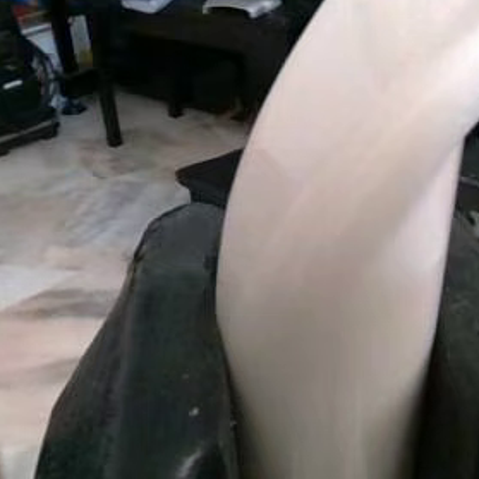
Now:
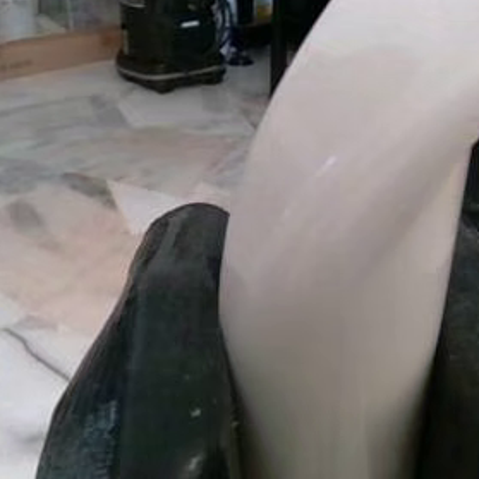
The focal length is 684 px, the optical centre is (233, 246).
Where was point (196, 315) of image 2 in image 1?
on the gripper
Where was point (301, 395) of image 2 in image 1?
on the gripper
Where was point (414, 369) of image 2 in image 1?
on the gripper
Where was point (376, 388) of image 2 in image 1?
on the gripper
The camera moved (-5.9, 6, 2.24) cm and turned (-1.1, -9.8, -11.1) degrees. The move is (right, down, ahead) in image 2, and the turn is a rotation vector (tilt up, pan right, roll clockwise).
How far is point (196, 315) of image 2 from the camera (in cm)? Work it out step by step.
In image 1: it moves with the camera, so can't triangulate
Depth ≈ 6.6 cm
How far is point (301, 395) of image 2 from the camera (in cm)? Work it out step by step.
In image 1: it moves with the camera, so can't triangulate
Depth ≈ 6.2 cm
